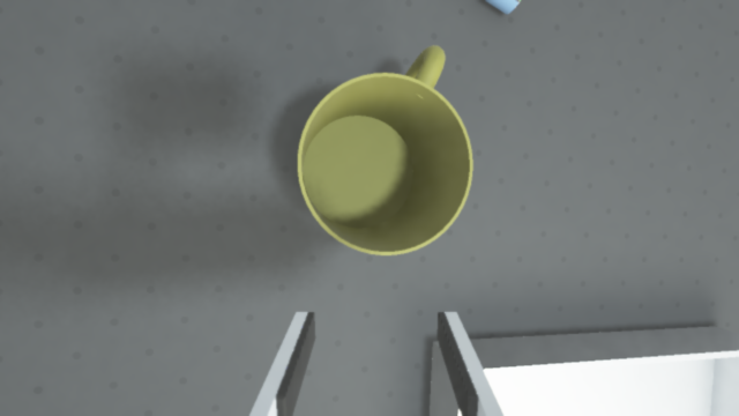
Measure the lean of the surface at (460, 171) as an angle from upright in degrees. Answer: 3
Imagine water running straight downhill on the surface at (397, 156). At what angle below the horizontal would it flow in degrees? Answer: 0
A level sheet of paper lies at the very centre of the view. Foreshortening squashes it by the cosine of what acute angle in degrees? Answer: 13
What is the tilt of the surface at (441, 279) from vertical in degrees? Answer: 90
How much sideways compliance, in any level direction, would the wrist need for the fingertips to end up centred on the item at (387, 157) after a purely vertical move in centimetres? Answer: 5.8
